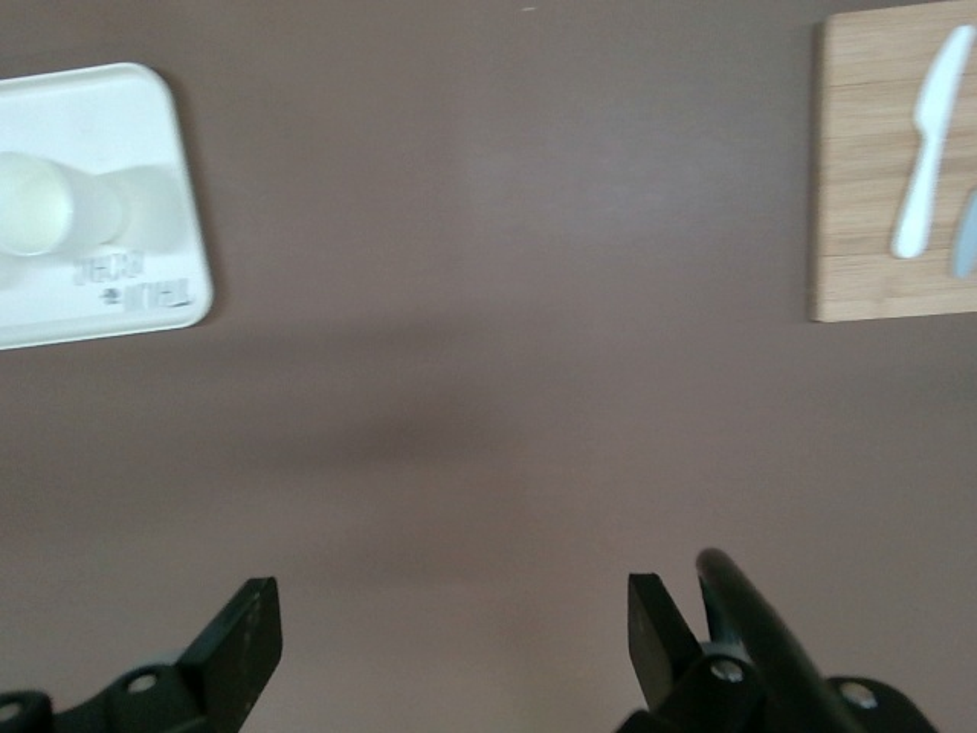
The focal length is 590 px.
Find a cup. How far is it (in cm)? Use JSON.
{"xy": [55, 206], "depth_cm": 43.5}
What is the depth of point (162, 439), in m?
0.554
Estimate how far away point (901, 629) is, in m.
0.562
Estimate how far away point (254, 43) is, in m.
0.481
